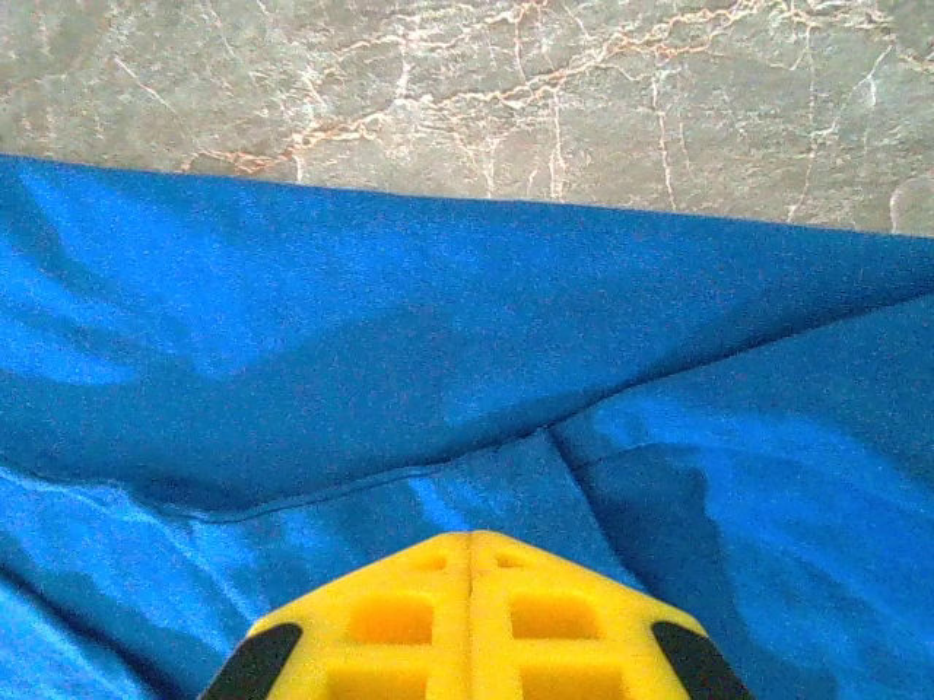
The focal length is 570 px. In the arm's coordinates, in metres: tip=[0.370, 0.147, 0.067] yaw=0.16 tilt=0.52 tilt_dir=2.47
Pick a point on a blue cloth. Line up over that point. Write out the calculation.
Blue cloth: pixel (270, 385)
Going straight down, the gripper lands at: (522, 502)
Gap right in the image ≈ -0.074 m
Gap up in the image ≈ 0.020 m
Image right, in the arm's axes = (cos(yaw), sin(yaw)) = (cos(0.16), sin(0.16)) = (0.987, 0.159)
Image up, in the arm's axes = (-sin(yaw), cos(yaw)) = (-0.159, 0.987)
Move = gap right × image right + gap up × image up = -0.074 × (0.987, 0.159) + 0.020 × (-0.159, 0.987) = (-0.076, 0.008) m
Goal = tip + move = (0.370, 0.147) + (-0.076, 0.008) = (0.294, 0.155) m
Length of the move = √((-0.076)² + 0.008²) = 0.076 m
Lined up before moving (within 0.02 m)? 0.076 ≥ 0.02, so no
